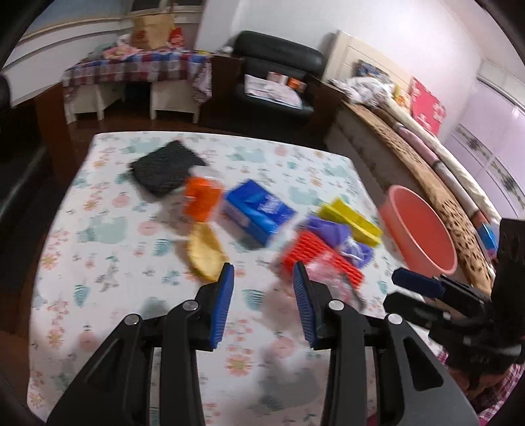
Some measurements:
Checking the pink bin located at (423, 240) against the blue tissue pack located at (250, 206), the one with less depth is the blue tissue pack.
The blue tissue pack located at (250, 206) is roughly 7.1 cm across.
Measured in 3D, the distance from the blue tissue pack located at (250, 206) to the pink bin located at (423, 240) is 45.1 cm.
